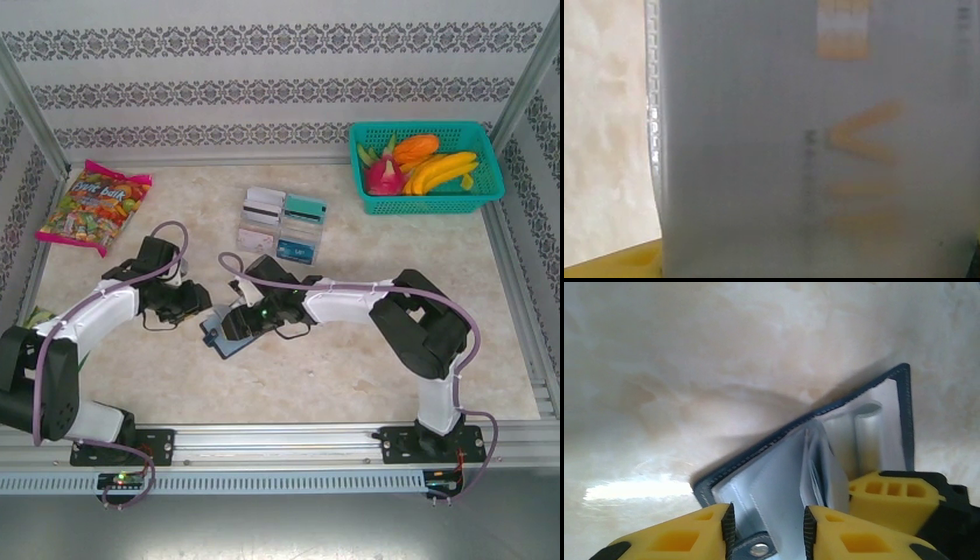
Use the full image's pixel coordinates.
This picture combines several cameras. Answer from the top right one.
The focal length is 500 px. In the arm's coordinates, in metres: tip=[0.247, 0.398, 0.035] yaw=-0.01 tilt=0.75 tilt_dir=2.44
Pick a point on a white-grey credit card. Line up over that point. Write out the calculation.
White-grey credit card: pixel (823, 79)
Where the gripper would land: (826, 257)
Offset right in the picture ≈ 0.012 m
Offset up in the picture ≈ 0.034 m
Picture right, in the arm's axes = (cos(yaw), sin(yaw)) = (cos(-0.01), sin(-0.01)) = (1.000, -0.010)
Picture up, in the arm's axes = (-sin(yaw), cos(yaw)) = (0.010, 1.000)
Move = offset right · picture right + offset up · picture up = 0.012 · (1.000, -0.010) + 0.034 · (0.010, 1.000) = (0.012, 0.034) m
New position = tip + move = (0.247, 0.398) + (0.012, 0.034) = (0.259, 0.432) m
Distance to move = √(0.012² + 0.034²) = 0.036 m
Lined up already (within 0.02 m)? 0.036 ≥ 0.02, so no
